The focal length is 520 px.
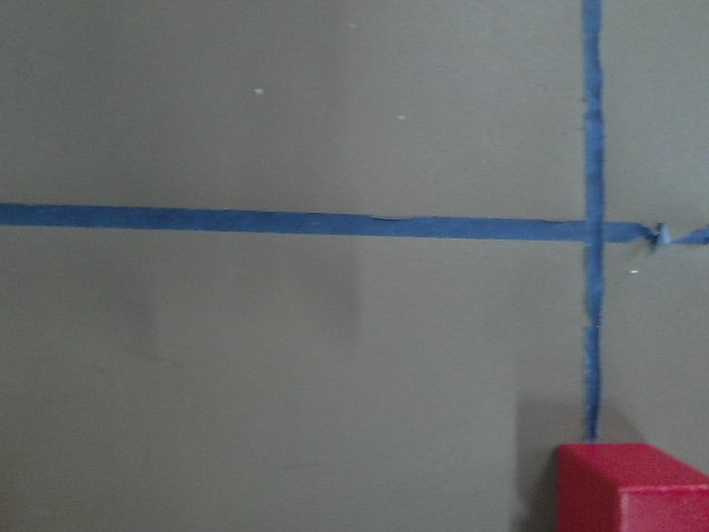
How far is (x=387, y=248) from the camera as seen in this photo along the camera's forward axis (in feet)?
0.81

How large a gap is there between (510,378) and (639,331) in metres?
0.07

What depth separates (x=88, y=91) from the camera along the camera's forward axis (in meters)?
0.23

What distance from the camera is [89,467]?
0.781ft

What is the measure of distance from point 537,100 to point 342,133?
0.10 metres

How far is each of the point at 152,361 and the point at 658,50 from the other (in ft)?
0.94

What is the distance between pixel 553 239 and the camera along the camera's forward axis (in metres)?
0.25

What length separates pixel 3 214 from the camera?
0.23 m

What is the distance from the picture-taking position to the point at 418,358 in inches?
9.80

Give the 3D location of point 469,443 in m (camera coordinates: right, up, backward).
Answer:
(0.056, -0.086, -0.252)

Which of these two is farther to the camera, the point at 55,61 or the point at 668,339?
the point at 668,339

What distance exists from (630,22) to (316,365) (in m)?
0.23

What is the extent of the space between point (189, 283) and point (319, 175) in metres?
0.08

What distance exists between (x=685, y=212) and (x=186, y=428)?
0.870 ft

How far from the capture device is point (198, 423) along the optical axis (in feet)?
0.79

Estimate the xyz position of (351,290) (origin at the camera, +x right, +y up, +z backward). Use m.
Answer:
(-0.002, -0.010, -0.245)

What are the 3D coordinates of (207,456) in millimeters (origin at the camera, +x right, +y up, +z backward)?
(-69, -88, -242)

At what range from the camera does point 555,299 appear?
0.25 meters

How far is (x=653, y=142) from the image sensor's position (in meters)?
0.25

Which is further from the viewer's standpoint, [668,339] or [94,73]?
[668,339]
